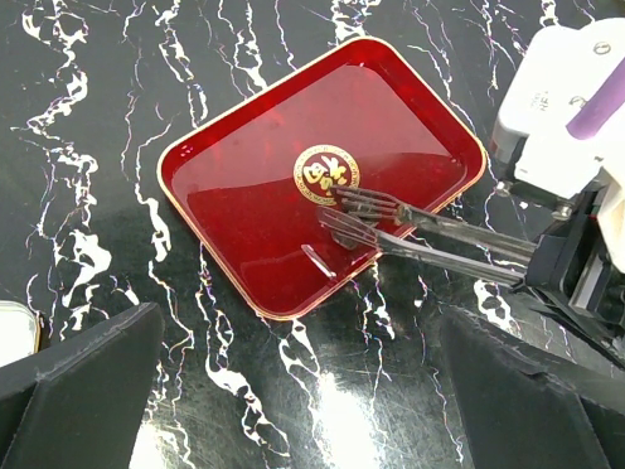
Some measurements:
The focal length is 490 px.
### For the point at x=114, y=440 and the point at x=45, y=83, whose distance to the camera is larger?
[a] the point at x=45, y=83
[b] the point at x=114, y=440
[a]

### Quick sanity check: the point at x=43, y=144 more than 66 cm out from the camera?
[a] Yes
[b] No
[b]

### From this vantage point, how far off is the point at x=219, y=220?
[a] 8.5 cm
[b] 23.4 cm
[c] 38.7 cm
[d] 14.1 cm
[c]

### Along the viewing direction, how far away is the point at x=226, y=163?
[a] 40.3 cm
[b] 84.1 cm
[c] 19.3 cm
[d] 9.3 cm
[a]

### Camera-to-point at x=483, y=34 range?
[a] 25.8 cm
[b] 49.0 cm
[b]

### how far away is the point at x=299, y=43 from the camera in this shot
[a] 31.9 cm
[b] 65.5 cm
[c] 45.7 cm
[c]

